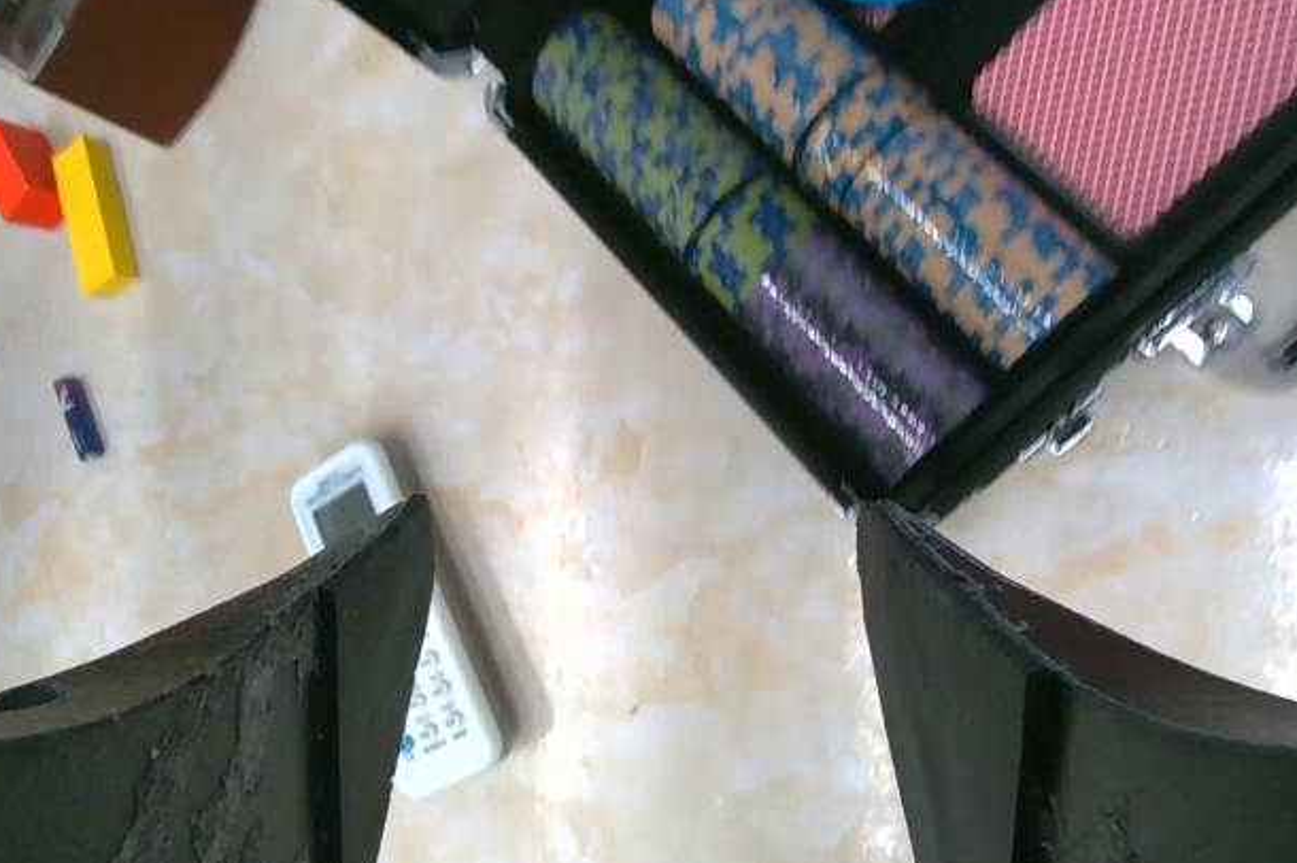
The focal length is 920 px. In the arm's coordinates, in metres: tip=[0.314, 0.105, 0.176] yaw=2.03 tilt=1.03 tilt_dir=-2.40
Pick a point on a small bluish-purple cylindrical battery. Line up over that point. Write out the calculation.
Small bluish-purple cylindrical battery: pixel (69, 390)
Where the gripper would land: (859, 502)
Error right in the picture ≈ -0.383 m
Error up in the picture ≈ 0.050 m
Picture right, in the arm's axes = (cos(yaw), sin(yaw)) = (cos(2.03), sin(2.03)) = (-0.443, 0.896)
Picture up, in the arm's axes = (-sin(yaw), cos(yaw)) = (-0.896, -0.443)
Move = error right × picture right + error up × picture up = -0.383 × (-0.443, 0.896) + 0.050 × (-0.896, -0.443) = (0.125, -0.365) m
Target = tip + move = (0.314, 0.105) + (0.125, -0.365) = (0.439, -0.260) m
Length of the move = √(0.125² + (-0.365)²) = 0.386 m
Lined up before the move (within 0.02 m)? 0.386 ≥ 0.02, so no
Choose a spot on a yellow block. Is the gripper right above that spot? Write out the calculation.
Yellow block: pixel (81, 160)
Where the gripper would land: (859, 502)
Error right in the picture ≈ -0.366 m
Error up in the picture ≈ 0.158 m
Picture right, in the arm's axes = (cos(yaw), sin(yaw)) = (cos(2.03), sin(2.03)) = (-0.443, 0.896)
Picture up, in the arm's axes = (-sin(yaw), cos(yaw)) = (-0.896, -0.443)
Move = error right × picture right + error up × picture up = -0.366 × (-0.443, 0.896) + 0.158 × (-0.896, -0.443) = (0.021, -0.398) m
Target = tip + move = (0.314, 0.105) + (0.021, -0.398) = (0.335, -0.293) m
Length of the move = √(0.021² + (-0.398)²) = 0.399 m
Lined up (within 0.02 m)? 0.399 ≥ 0.02, so no
